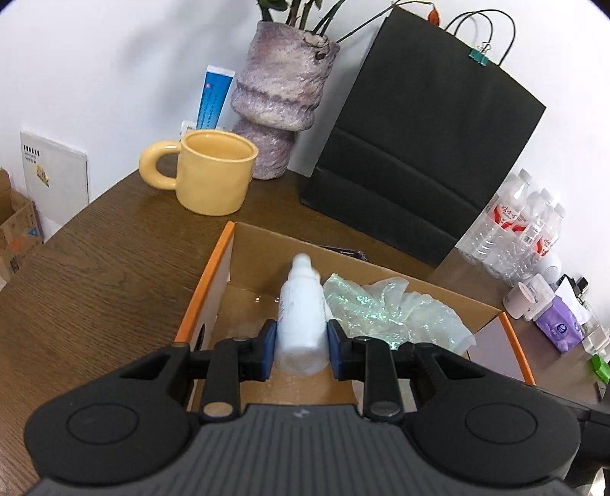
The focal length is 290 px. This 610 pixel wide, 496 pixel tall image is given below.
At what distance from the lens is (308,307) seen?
0.487ft

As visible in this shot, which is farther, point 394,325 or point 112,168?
point 112,168

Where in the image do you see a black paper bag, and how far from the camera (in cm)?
(419, 140), 33.8 cm

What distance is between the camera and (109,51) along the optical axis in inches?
15.74

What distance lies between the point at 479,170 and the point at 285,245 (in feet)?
1.00

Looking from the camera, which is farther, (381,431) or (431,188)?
(431,188)

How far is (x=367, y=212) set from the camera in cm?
41.5

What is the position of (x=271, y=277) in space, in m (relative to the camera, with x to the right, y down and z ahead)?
(-0.028, 0.018, 0.257)

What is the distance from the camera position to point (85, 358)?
0.16 m

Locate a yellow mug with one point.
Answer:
(214,176)

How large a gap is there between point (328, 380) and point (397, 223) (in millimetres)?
272

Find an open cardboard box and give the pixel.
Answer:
(214, 289)

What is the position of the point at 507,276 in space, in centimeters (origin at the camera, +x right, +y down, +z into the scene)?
(47.0, 4.5, 53.1)

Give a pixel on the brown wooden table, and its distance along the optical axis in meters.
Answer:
(95,275), 0.213 meters

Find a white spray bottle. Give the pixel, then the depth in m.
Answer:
(300, 316), 0.142 m

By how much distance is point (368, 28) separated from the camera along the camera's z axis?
340 millimetres

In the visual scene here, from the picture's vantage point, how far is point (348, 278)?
254mm

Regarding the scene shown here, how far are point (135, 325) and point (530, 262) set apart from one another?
27.70 inches

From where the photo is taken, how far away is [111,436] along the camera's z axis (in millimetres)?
41

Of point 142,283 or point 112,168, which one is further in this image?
point 112,168

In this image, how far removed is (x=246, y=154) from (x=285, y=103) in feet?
0.30

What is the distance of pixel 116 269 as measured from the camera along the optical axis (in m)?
0.23
